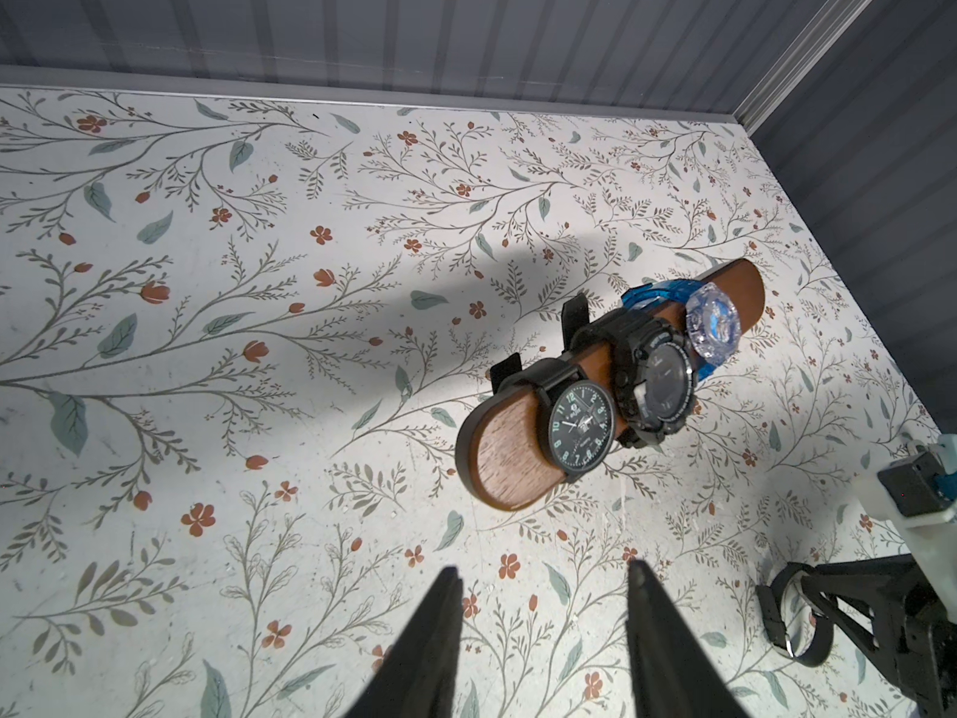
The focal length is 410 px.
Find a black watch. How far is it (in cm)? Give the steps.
Location: (575, 415)
Edge pixels: (538, 431), (599, 384)
Size in pixels = sqrt((599 - 538)^2 + (431 - 384)^2) = 77 px
True size ≈ 3.5 cm
Depth = focal length * true size / size in pixels = 410 * 3.5 / 77 = 18.6 cm
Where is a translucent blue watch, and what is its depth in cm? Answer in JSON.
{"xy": [713, 316], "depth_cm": 22.9}
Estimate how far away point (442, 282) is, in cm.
36.8
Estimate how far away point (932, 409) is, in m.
0.626
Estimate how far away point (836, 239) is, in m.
0.694
